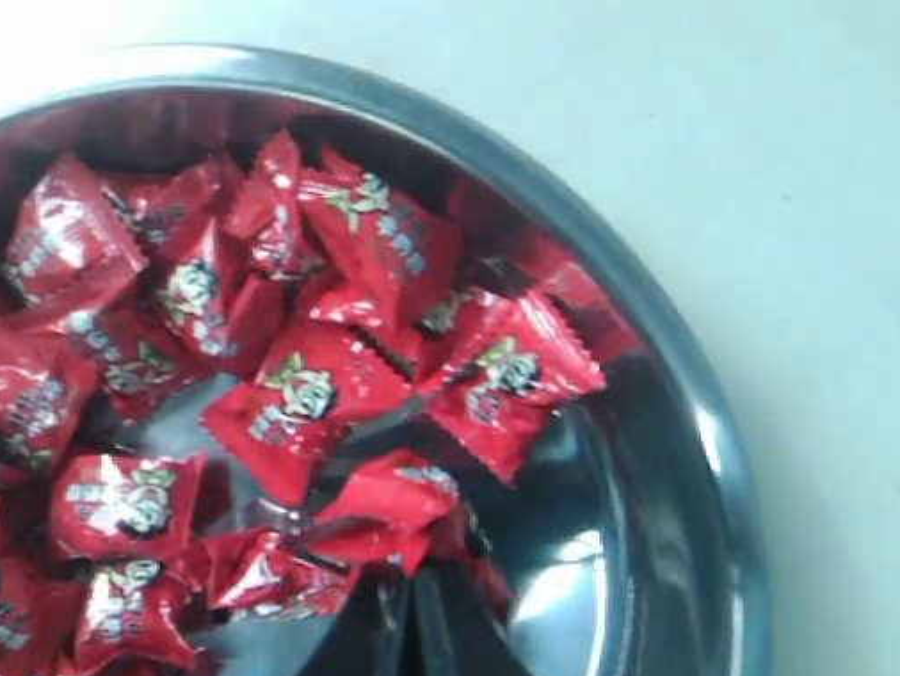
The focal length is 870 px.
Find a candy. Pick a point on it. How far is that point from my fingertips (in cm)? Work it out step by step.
Where the fingertips would meet: pixel (415, 623), depth ~ 12.0 cm
Candy: pixel (321, 383), depth ~ 19.7 cm
Ahead = object depth - fingertip depth = 19.7 - 12.0 = 7.7 cm
Right of the fingertips ~ -2.2 cm
Down from the fingertips ~ -3.4 cm
Distance = sqrt(ahead**2 + right**2 + down**2) = sqrt(7.7**2 + (-2.2)**2 + (-3.4)**2) = 8.7 cm
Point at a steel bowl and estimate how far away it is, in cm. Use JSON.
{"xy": [625, 534], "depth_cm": 20.5}
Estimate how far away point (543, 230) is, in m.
0.168
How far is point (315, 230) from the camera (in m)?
0.188
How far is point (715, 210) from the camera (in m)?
0.204
